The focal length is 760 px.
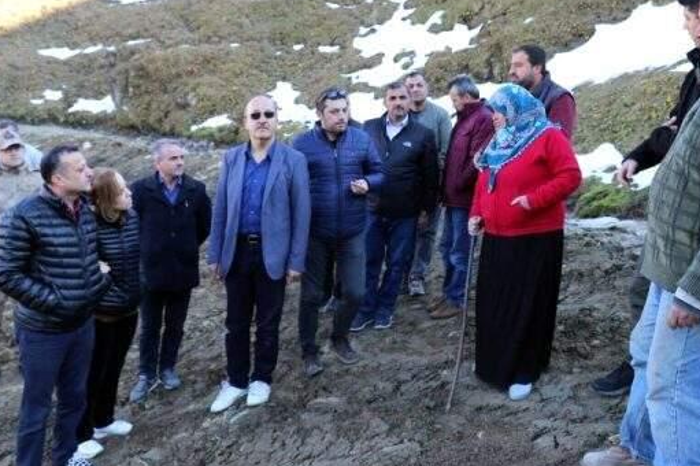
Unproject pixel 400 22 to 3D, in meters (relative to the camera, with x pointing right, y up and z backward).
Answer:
(1.53, 6.37, -22.69)

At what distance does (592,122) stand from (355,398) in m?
8.05

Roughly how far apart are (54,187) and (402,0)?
70.8 feet

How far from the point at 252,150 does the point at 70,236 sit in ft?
4.94

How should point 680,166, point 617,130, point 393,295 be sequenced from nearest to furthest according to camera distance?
1. point 680,166
2. point 393,295
3. point 617,130

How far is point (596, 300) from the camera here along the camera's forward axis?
6.81m

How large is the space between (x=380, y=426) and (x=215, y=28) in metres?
22.8

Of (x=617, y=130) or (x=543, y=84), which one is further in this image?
(x=617, y=130)

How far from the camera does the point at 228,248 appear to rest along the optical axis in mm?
5707

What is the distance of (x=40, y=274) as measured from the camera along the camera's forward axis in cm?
484

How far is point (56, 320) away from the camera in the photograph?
4.88 meters

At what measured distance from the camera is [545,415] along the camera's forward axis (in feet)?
16.9

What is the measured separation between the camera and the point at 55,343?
4.96m

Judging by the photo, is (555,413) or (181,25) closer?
(555,413)

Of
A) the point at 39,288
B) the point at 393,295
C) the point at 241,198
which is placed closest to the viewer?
the point at 39,288

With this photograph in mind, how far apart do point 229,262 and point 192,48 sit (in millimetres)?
18815

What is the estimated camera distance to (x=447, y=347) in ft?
21.5

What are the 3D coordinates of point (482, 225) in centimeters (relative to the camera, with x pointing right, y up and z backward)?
(98, 6, -551)

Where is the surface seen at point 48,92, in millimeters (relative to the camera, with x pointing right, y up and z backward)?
(-9291, 4339, -23625)

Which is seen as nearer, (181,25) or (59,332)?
(59,332)

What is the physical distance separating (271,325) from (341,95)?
190 centimetres

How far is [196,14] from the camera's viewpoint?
90.7 ft

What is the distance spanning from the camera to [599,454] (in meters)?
4.27
